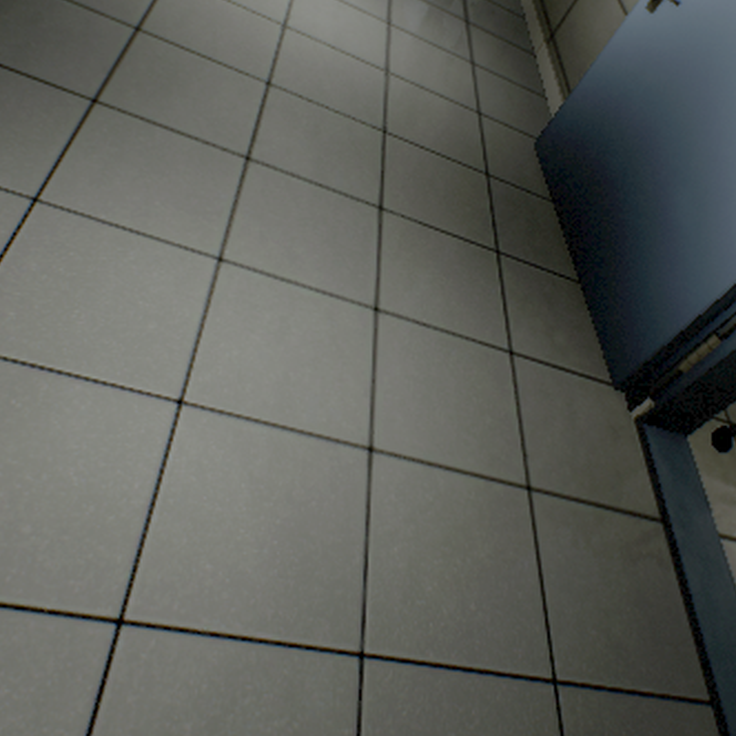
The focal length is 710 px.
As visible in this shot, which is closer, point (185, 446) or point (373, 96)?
point (185, 446)

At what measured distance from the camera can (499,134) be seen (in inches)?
129

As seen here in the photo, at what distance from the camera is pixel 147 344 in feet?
6.08

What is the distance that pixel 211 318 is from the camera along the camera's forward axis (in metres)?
1.98

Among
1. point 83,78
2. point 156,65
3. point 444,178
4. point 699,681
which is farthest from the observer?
point 444,178

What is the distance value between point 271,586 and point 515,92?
296 centimetres

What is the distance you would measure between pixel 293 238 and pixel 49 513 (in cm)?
108

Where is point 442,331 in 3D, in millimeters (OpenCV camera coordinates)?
(250, -130, 2319)

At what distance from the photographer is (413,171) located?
278cm

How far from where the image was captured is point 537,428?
7.37 ft

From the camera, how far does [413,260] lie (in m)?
2.46

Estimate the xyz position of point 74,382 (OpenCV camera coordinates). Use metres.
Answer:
(-0.66, 0.02, 1.72)

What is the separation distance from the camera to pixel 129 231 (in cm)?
203

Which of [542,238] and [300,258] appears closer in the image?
[300,258]

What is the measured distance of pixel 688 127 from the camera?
2.31 metres

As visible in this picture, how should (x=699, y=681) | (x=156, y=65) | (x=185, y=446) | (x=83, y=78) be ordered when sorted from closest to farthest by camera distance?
(x=185, y=446) < (x=699, y=681) < (x=83, y=78) < (x=156, y=65)

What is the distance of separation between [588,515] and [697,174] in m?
1.18

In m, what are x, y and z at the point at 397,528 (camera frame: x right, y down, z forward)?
(0.08, 0.39, 1.85)

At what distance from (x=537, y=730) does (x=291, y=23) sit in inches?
111

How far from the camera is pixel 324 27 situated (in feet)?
10.3

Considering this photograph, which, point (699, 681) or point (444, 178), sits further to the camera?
point (444, 178)

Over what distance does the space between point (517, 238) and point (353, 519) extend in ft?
4.88

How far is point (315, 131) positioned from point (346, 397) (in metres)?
1.19
